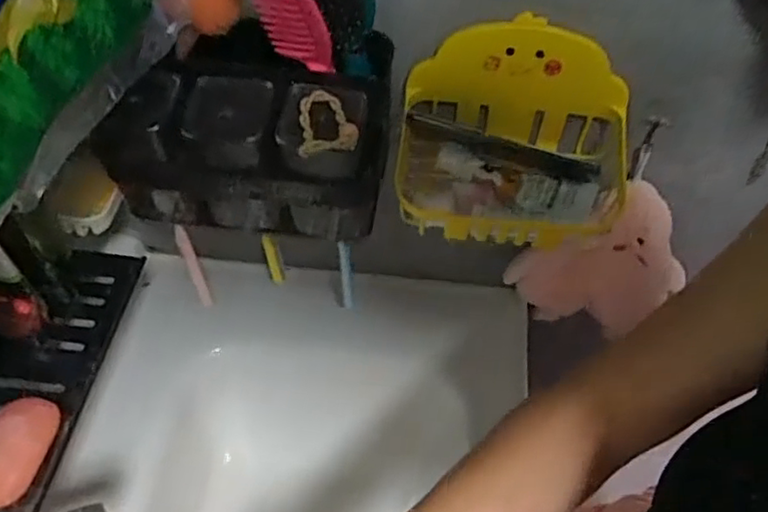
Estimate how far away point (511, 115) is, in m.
0.481
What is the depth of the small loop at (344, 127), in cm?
46.1
